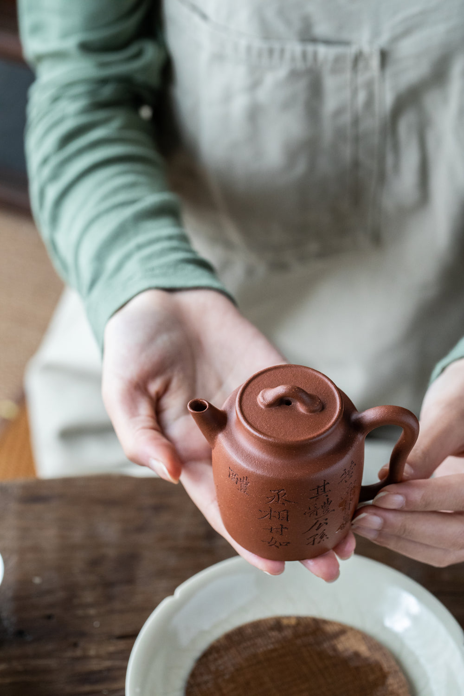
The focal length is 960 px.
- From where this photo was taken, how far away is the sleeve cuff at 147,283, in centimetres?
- Estimated at 61.3 centimetres.
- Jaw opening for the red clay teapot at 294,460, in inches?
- 4.1 inches
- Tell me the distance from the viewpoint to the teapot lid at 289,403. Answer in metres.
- 0.482 metres, roughly.
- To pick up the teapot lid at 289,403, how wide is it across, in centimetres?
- Somewhere near 5.3 centimetres.
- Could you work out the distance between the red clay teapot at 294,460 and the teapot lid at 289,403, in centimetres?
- My estimate is 2.9 centimetres.
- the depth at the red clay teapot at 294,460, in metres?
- 0.472 metres, roughly.
